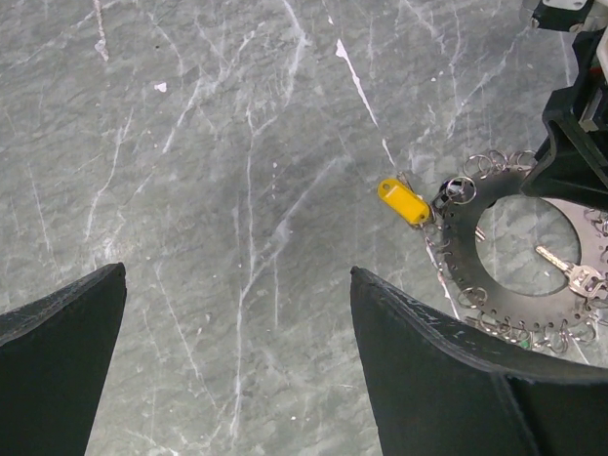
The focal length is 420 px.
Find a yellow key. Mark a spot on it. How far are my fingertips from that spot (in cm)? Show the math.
Where the fingertips would meet: pixel (236, 274), depth ~ 14.9 cm
Yellow key: pixel (396, 194), depth ~ 36.1 cm
Forward = object depth - fingertip depth = 36.1 - 14.9 = 21.2 cm
Right of the fingertips ~ 12.9 cm
Down from the fingertips ~ -4.3 cm
Straight-line distance = sqrt(forward**2 + right**2 + down**2) = sqrt(21.2**2 + 12.9**2 + (-4.3)**2) = 25.2 cm
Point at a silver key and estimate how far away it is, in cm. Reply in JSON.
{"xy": [587, 280], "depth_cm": 34.0}
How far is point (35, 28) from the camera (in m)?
0.431
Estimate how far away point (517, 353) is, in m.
0.077
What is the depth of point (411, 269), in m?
0.349
